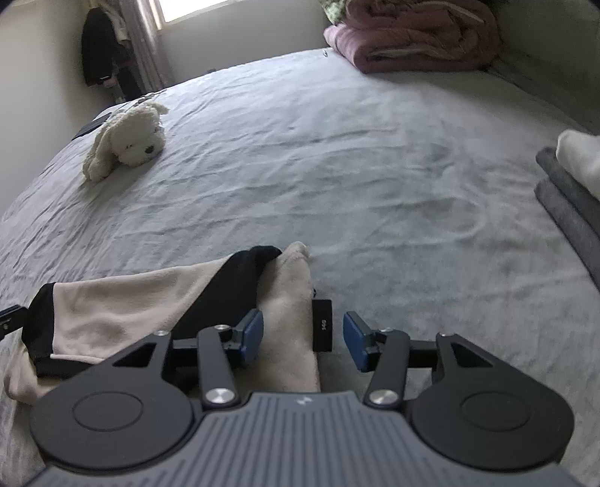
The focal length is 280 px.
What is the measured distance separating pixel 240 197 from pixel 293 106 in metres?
0.315

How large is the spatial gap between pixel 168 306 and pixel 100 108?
8.836 ft

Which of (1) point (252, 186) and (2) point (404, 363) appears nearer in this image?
(2) point (404, 363)

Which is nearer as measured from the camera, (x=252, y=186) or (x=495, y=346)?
(x=495, y=346)

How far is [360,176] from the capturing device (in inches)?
12.70

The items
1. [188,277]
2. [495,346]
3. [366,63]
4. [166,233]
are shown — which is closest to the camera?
[495,346]

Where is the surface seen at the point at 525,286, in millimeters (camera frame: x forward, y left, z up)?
(184, -195, -33)

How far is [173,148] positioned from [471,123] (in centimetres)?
57.5

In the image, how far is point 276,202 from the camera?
316mm

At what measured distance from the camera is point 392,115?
430 mm

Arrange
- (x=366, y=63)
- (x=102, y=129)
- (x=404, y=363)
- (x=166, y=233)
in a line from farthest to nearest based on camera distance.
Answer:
(x=366, y=63)
(x=102, y=129)
(x=166, y=233)
(x=404, y=363)

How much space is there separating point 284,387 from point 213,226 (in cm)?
21.0

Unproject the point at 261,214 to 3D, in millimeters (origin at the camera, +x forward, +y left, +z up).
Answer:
(307, 45, 38)

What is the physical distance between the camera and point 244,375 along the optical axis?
0.163m

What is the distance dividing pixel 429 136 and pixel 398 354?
387 millimetres

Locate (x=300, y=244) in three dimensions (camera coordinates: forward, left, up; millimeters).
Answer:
(225, 1, 4)

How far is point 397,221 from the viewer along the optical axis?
0.865 feet

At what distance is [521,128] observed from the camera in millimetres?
349

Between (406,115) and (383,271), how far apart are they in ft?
1.119

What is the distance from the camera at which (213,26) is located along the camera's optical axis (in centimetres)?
170.7

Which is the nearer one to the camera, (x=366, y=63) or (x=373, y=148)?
(x=373, y=148)

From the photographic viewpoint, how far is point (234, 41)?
5.964 feet

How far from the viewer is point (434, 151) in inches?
13.20
